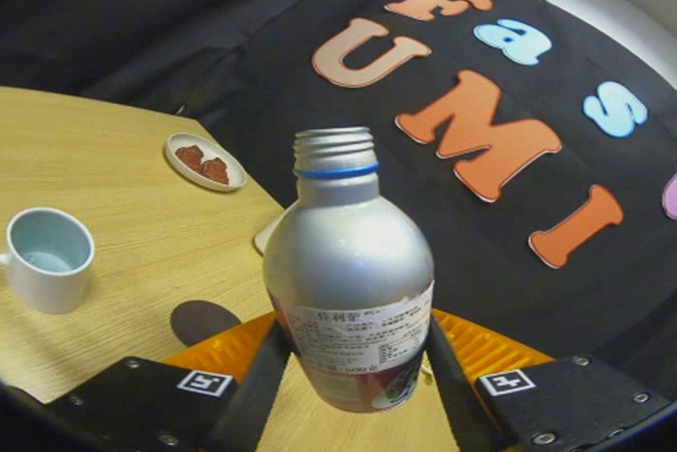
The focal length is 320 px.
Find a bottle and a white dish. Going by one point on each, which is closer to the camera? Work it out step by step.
Bottle: at (347, 252), depth ≈ 9.8 cm
White dish: at (184, 139), depth ≈ 61.5 cm
Comparison: 9.8 < 61.5
Answer: bottle
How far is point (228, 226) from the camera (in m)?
0.530
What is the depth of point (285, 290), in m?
0.104
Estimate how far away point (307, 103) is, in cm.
86.9
